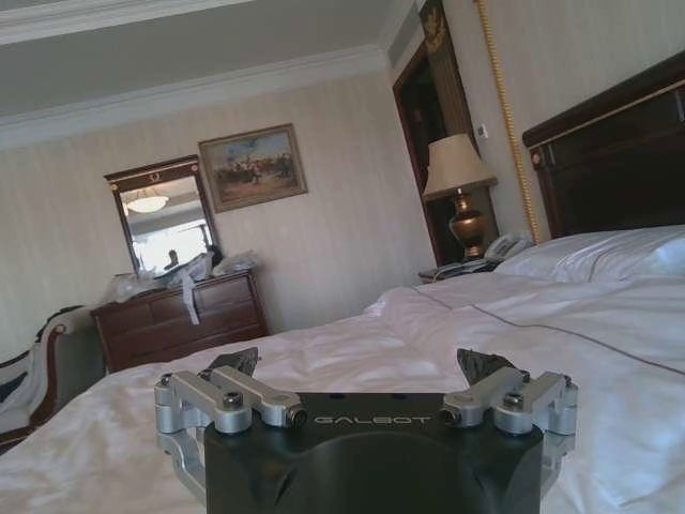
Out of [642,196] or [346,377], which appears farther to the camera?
[642,196]

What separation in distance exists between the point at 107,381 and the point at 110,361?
1695mm

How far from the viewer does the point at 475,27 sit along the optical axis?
229.0 cm

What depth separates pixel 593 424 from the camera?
0.44m

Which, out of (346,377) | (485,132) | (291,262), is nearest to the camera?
(346,377)

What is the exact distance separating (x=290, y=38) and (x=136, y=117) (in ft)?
4.69

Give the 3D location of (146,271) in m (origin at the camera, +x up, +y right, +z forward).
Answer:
(-0.089, -1.522, 3.320)

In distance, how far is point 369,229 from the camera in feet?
12.26

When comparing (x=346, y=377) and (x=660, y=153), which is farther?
(x=660, y=153)

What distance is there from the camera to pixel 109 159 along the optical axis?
3.43 m

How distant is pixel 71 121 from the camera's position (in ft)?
11.09

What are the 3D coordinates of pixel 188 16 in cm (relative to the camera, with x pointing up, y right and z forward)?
(153.1, -93.2, 260.5)

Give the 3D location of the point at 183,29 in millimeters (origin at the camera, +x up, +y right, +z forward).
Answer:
(1513, -1008, 2720)

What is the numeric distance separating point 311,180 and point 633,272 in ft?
9.29

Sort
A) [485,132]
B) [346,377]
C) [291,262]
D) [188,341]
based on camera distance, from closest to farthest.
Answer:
[346,377] < [485,132] < [188,341] < [291,262]

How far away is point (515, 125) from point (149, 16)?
7.326 ft

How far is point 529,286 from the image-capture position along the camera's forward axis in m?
1.16

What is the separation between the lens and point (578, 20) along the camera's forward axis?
63.90 inches

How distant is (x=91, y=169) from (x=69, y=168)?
0.17m

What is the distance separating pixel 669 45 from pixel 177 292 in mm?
2958

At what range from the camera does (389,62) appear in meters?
3.65

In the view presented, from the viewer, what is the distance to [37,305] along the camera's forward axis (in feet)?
11.00

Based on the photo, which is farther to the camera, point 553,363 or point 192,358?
point 192,358
